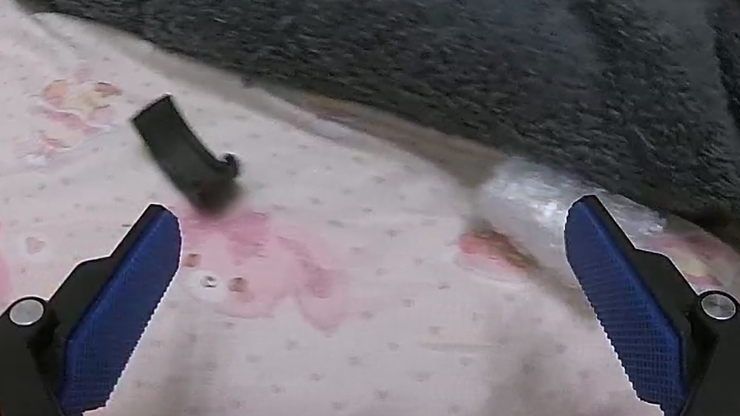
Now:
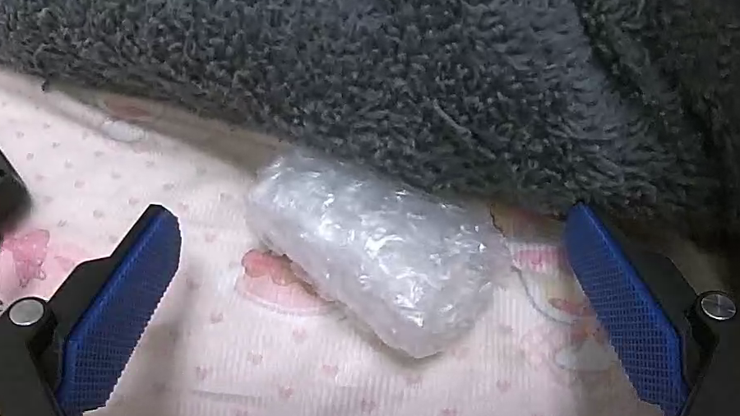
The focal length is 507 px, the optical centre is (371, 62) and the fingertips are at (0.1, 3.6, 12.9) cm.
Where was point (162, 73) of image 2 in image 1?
[409, 87]
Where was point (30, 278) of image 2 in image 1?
[246, 257]
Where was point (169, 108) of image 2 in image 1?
[379, 113]
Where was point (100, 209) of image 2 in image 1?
[316, 196]
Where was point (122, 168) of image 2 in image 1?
[331, 161]
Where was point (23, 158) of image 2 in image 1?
[220, 145]
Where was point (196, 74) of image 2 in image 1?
[450, 91]
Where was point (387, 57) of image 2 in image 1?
[605, 94]
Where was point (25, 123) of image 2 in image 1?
[215, 113]
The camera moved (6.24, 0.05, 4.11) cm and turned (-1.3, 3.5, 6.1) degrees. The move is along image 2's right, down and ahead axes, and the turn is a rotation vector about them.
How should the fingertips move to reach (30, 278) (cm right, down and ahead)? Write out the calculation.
In image 1: (246, 257)
Lens distortion: too large to triangulate
Depth ~ 12.3 cm
Right of the camera ~ -10.8 cm
Down from the camera ~ 6.8 cm
From the fingertips = (right, down, depth) - fingertips = (-10.8, 6.8, 12.3) - (0.1, 3.6, 12.9) = (-10.9, 3.2, -0.6) cm
Between the fingers? no
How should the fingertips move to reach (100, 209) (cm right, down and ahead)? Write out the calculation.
In image 1: (316, 196)
Lens distortion: too large to triangulate
Depth ~ 14.2 cm
Right of the camera ~ -8.7 cm
Down from the camera ~ 4.7 cm
From the fingertips = (right, down, depth) - fingertips = (-8.7, 4.7, 14.2) - (0.1, 3.6, 12.9) = (-8.8, 1.1, 1.3) cm
Between the fingers? no
